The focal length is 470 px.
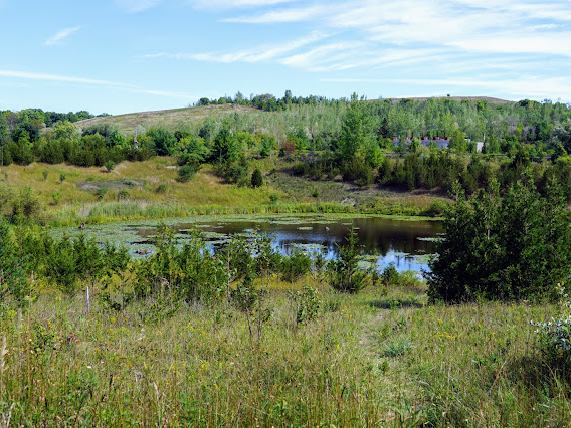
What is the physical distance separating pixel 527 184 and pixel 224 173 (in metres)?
38.5

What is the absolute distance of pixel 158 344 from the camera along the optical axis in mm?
4607

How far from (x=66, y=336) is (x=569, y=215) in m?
9.73

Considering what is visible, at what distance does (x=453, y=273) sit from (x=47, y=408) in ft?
29.5

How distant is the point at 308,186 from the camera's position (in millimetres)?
45904

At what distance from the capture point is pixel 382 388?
3.76 m

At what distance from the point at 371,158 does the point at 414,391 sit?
4624cm

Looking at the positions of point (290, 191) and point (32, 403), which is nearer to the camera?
point (32, 403)

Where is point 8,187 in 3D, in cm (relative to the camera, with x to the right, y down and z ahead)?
(-1750, -168, 2966)

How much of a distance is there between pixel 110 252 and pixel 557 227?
10.6m

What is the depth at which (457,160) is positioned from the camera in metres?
45.2

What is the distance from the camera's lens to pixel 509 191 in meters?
9.68

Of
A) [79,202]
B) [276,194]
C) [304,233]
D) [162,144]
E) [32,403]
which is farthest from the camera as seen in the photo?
[162,144]

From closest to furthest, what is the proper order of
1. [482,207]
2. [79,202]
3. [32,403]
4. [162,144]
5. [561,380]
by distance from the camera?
[32,403] < [561,380] < [482,207] < [79,202] < [162,144]

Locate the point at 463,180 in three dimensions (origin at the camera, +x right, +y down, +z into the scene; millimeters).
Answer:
(15678, -2960, 41201)

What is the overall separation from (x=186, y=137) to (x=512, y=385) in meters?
65.1

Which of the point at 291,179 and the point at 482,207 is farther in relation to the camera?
the point at 291,179

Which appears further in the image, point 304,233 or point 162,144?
point 162,144

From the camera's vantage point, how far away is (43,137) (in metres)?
69.7

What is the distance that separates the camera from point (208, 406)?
288cm

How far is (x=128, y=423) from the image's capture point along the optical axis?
2.56 m

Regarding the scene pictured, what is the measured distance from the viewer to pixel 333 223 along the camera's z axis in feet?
105

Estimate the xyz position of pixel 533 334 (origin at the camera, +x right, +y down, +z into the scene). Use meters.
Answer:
(2.67, 1.30, 5.06)
